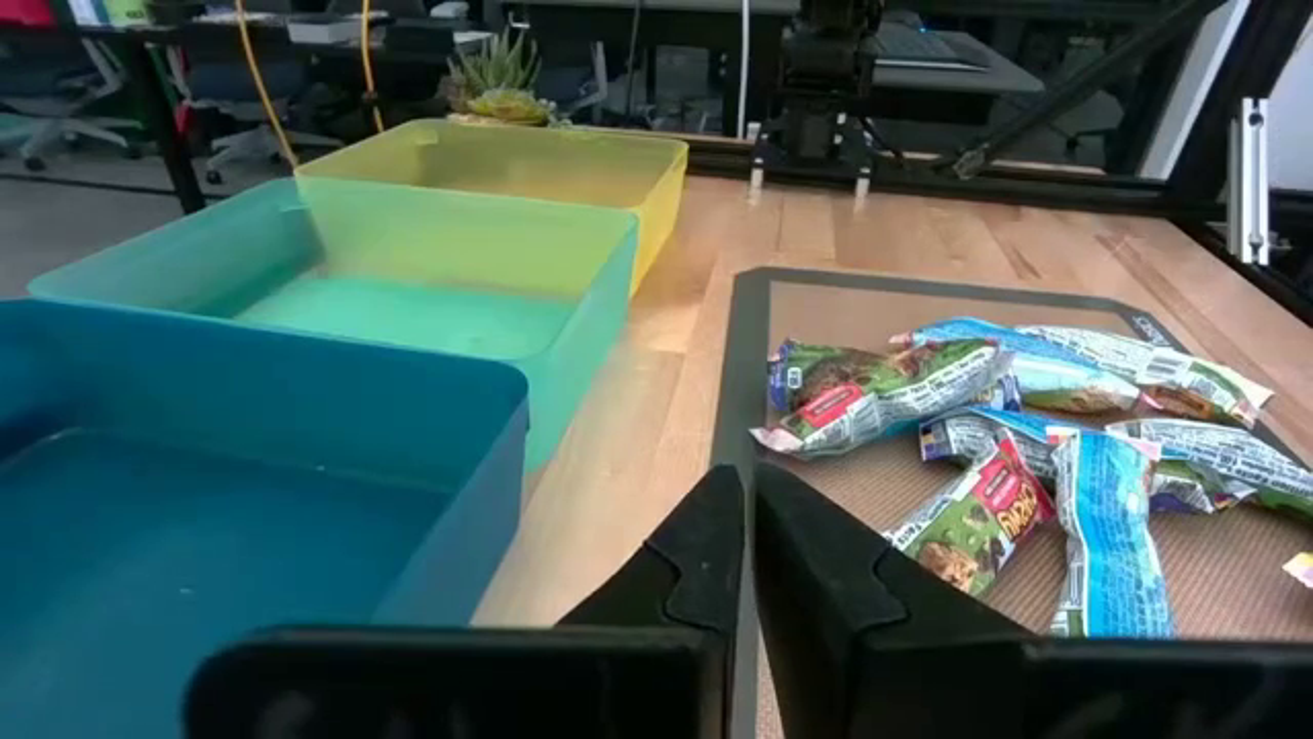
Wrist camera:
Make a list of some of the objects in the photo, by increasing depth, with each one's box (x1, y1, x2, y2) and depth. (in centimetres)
brown baking mat: [712, 269, 1313, 640]; 26.7 cm
blue plastic bin: [0, 300, 527, 739]; 28.8 cm
green plastic bin: [29, 179, 636, 470]; 45.2 cm
yellow plastic bin: [295, 119, 687, 294]; 58.1 cm
green succulent plant: [468, 88, 554, 125]; 64.0 cm
green succulent plant: [449, 27, 542, 107]; 66.9 cm
office chair: [168, 0, 343, 185]; 306.4 cm
office chair: [0, 39, 142, 172]; 341.6 cm

